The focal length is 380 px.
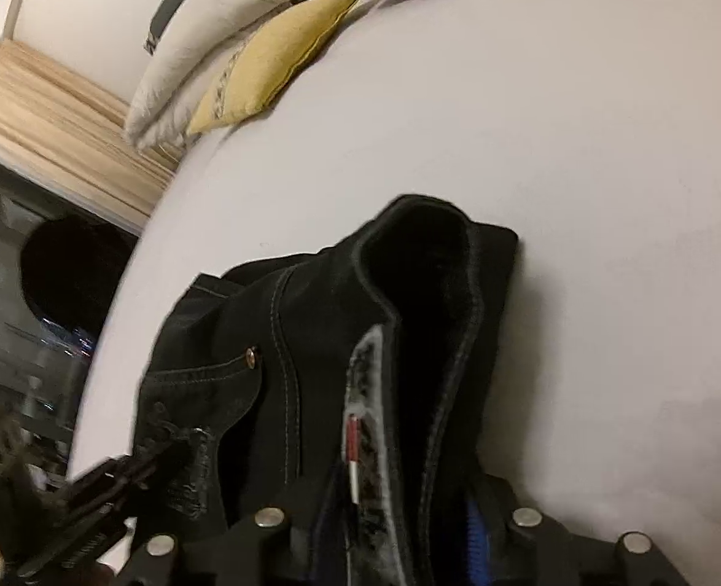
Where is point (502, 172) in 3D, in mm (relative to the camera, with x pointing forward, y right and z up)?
(168, 66, 60)

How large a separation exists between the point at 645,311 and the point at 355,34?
68.0 centimetres

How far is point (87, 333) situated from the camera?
5.235 feet

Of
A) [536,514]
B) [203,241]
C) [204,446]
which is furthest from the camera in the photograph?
[203,241]

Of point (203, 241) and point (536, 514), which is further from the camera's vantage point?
point (203, 241)

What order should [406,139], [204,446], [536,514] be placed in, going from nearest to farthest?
[536,514]
[204,446]
[406,139]

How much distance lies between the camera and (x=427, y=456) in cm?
8.2

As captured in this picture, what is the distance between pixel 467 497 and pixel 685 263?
103 mm

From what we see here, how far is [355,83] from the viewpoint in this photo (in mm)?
394

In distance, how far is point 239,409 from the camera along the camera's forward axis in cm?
17.6

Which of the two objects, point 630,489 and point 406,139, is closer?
point 630,489

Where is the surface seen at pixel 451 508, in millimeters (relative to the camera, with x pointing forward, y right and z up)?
(83, 23, -54)

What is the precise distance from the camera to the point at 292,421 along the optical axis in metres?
0.151

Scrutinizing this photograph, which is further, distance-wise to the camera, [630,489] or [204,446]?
[204,446]

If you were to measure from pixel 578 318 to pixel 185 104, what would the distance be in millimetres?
1517

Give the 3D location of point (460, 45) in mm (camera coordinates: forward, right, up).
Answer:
(280, 81, 227)

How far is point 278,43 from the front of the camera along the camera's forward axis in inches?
24.22

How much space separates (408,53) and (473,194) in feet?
0.894

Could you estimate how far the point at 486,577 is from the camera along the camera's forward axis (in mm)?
56

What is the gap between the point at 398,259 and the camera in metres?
0.101

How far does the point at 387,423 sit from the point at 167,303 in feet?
1.651

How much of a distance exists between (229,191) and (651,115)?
512 millimetres

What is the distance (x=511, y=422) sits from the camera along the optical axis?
0.360 ft
